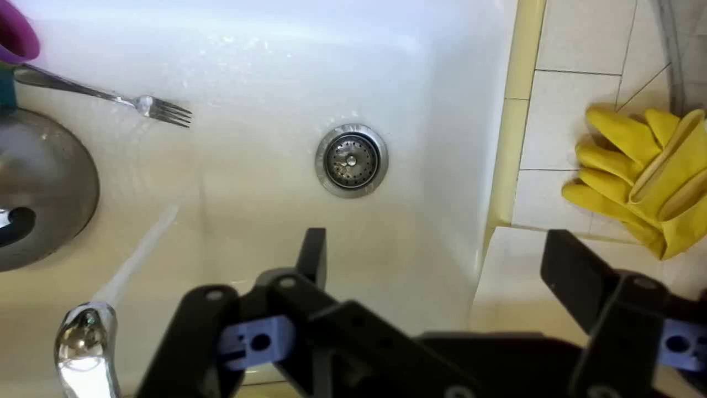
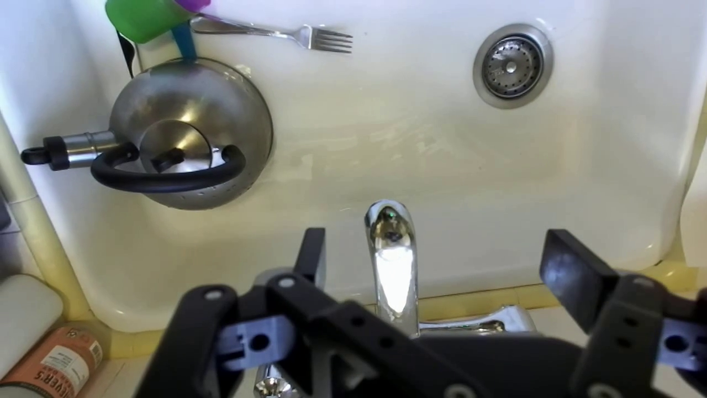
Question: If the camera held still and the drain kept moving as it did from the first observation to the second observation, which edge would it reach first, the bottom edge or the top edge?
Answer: The top edge.

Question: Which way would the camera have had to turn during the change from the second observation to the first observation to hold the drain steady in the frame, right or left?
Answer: Left.

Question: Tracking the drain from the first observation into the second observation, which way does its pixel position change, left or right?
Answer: Right.

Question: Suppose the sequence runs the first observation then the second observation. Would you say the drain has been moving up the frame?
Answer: Yes.

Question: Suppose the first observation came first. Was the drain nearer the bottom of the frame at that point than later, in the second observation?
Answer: Yes.

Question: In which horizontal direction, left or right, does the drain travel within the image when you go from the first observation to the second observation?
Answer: Right.

